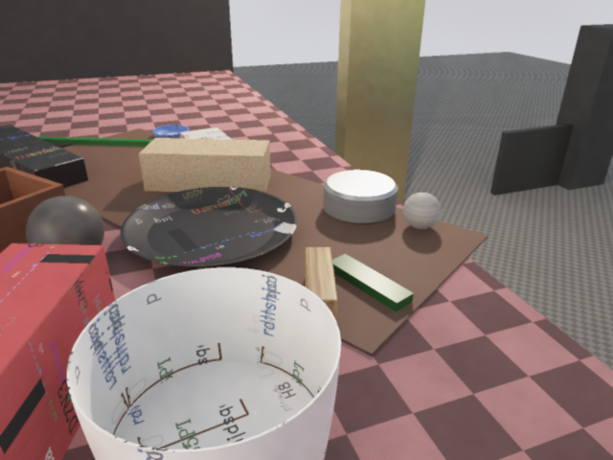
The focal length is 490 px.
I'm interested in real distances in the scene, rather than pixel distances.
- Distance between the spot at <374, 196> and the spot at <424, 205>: 5.4 cm
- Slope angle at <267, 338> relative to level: 85°
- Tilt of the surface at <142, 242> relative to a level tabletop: 22°
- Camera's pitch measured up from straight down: 62°
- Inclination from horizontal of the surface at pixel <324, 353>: 86°
